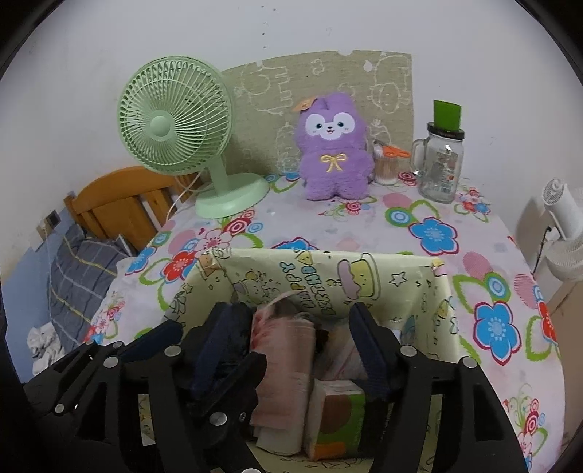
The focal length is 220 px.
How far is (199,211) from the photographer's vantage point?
0.445m

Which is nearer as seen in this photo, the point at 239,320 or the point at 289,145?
the point at 239,320

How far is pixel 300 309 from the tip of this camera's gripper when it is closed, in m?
0.074

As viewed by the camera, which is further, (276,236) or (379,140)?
(379,140)

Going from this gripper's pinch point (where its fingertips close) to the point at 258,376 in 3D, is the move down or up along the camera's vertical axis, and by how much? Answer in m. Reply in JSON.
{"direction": "down", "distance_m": 0.028}

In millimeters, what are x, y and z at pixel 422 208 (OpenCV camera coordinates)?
(233, -72, 342)

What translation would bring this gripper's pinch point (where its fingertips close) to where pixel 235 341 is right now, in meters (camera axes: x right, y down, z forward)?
(-0.042, 0.033, 0.027)

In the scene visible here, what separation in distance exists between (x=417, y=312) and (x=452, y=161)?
0.301 m

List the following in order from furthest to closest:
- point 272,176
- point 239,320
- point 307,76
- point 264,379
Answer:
1. point 272,176
2. point 307,76
3. point 239,320
4. point 264,379

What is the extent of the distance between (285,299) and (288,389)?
0.267ft

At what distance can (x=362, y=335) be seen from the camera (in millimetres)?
94

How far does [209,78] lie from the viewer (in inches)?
9.22

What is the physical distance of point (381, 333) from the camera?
0.086 meters

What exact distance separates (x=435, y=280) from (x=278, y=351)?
0.386 ft

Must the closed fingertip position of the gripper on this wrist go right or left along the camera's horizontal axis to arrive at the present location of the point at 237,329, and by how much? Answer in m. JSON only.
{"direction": "left", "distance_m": 0.043}

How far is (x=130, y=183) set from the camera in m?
0.595

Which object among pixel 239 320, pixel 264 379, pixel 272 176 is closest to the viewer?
pixel 264 379

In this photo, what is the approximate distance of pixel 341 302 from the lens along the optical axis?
7.20 inches

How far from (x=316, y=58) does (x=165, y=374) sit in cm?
52.0

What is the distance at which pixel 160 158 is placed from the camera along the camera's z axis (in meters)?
0.307

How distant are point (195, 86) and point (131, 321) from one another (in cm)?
35.5

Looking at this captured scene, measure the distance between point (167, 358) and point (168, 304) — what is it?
250 mm

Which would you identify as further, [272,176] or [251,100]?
[272,176]

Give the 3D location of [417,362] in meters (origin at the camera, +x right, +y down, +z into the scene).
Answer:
(0.047, 0.042, 0.066)

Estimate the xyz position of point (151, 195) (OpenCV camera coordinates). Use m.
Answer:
(-0.450, -0.177, 0.618)

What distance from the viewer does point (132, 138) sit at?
0.938 feet

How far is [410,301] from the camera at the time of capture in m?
0.165
